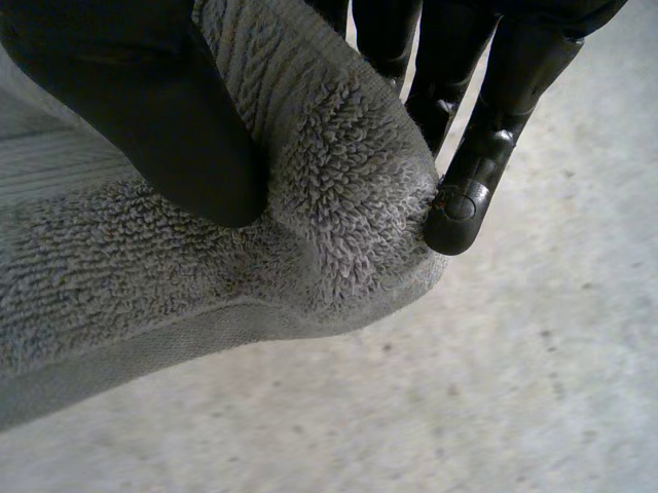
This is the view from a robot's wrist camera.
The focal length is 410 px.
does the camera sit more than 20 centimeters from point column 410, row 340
yes

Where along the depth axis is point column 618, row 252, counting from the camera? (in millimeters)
about 717 millimeters

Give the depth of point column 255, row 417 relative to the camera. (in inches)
about 18.4 inches

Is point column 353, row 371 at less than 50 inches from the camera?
yes

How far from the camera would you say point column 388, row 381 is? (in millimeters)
about 525 millimeters

